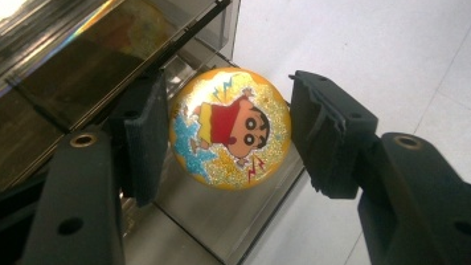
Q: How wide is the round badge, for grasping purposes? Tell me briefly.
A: roughly 4.0cm
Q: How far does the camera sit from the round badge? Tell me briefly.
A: Its depth is about 9.2cm.
